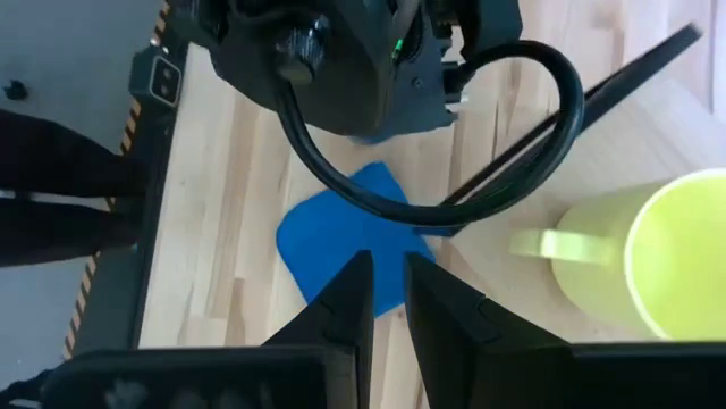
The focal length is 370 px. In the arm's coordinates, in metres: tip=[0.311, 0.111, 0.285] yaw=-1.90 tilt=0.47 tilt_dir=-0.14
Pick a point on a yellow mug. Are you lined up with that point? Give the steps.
Yellow mug: pixel (649, 245)
Where the gripper would land: (396, 249)
Error right in the picture ≈ 0.159 m
Error up in the picture ≈ 0.005 m
Picture right, in the arm's axes = (cos(yaw), sin(yaw)) = (cos(-1.90), sin(-1.90)) = (-0.323, -0.946)
Picture up, in the arm's axes = (-sin(yaw), cos(yaw)) = (0.946, -0.323)
Move = error right × picture right + error up × picture up = 0.159 × (-0.323, -0.946) + 0.005 × (0.946, -0.323) = (-0.047, -0.152) m
Goal = tip + move = (0.311, 0.111) + (-0.047, -0.152) = (0.264, -0.041) m
Distance to move = √((-0.047)² + (-0.152)²) = 0.159 m
Lined up (within 0.02 m)? 0.159 ≥ 0.02, so no
